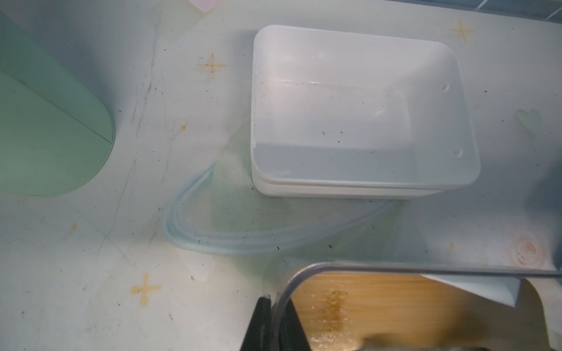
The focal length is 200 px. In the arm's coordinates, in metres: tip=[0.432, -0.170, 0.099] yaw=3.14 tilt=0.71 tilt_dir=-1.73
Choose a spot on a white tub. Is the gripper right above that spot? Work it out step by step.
White tub: at (359, 112)
Spot straight below the gripper: (262, 270)
Error right in the picture ≈ 0.108 m
Error up in the picture ≈ 0.155 m
Picture right, in the arm's axes = (cos(yaw), sin(yaw)) = (cos(3.14), sin(3.14)) = (-1.000, 0.002)
Picture up, in the arm's axes = (-sin(yaw), cos(yaw)) = (-0.002, -1.000)
Move = error right × picture right + error up × picture up = 0.108 × (-1.000, 0.002) + 0.155 × (-0.002, -1.000) = (-0.108, -0.155) m
Target = tip + move = (0.432, -0.170) + (-0.108, -0.155) = (0.324, -0.325) m
Distance to move = √((-0.108)² + (-0.155)²) = 0.189 m
Lined up (within 0.02 m)? 0.189 ≥ 0.02, so no
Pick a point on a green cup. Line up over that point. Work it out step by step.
Green cup: at (46, 122)
Spot straight below the gripper: (262, 270)
Error right in the picture ≈ -0.148 m
Error up in the picture ≈ 0.100 m
Picture right, in the arm's axes = (cos(yaw), sin(yaw)) = (cos(3.14), sin(3.14)) = (-1.000, 0.002)
Picture up, in the arm's axes = (-sin(yaw), cos(yaw)) = (-0.002, -1.000)
Move = error right × picture right + error up × picture up = -0.148 × (-1.000, 0.002) + 0.100 × (-0.002, -1.000) = (0.148, -0.100) m
Target = tip + move = (0.432, -0.170) + (0.148, -0.100) = (0.580, -0.270) m
Distance to move = √(0.148² + (-0.100)²) = 0.179 m
Lined up to begin with (within 0.02 m)? 0.179 ≥ 0.02, so no
